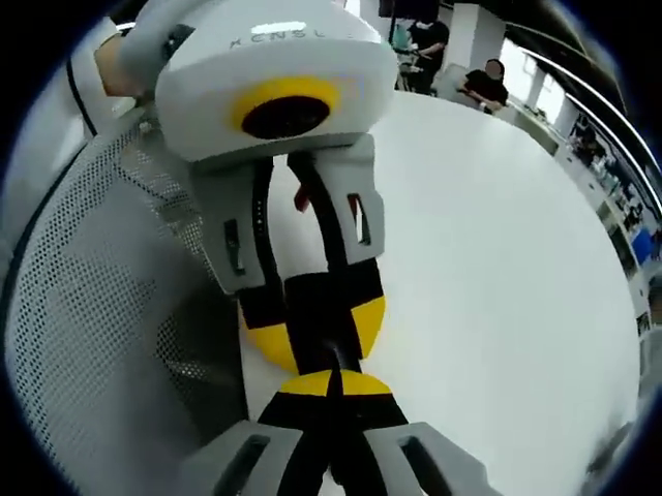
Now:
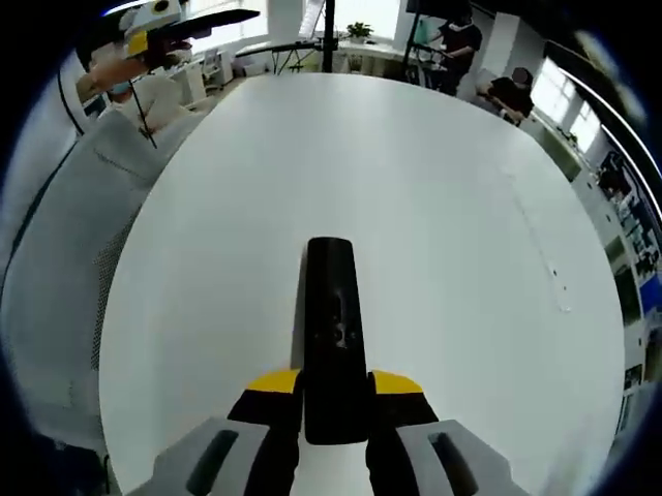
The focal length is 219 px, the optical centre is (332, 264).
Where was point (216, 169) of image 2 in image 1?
hidden
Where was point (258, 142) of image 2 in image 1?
hidden
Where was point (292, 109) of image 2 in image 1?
hidden
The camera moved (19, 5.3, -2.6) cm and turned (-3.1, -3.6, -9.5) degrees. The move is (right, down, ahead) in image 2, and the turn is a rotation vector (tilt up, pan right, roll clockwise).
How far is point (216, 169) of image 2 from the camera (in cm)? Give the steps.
Match in image 1: hidden, so can't triangulate
Depth ≈ 24.4 cm
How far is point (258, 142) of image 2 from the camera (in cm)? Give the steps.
Match in image 1: hidden, so can't triangulate
Depth ≈ 27.5 cm
